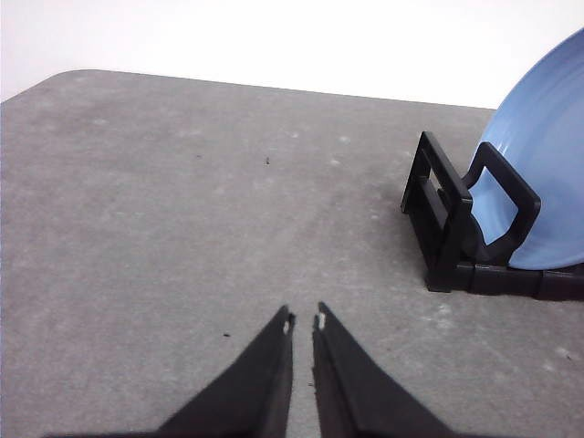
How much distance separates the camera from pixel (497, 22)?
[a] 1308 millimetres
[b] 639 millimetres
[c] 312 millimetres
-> [b] 639 millimetres
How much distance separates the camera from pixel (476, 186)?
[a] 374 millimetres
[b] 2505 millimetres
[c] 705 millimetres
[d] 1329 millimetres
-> [a] 374 millimetres
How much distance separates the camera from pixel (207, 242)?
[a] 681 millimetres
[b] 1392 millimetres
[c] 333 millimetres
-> [c] 333 millimetres
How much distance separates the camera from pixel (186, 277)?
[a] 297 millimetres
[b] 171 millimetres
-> [a] 297 millimetres
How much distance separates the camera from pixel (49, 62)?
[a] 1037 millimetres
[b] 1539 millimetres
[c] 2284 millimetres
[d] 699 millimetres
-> [d] 699 millimetres
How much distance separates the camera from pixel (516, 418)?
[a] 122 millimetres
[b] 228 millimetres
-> [b] 228 millimetres
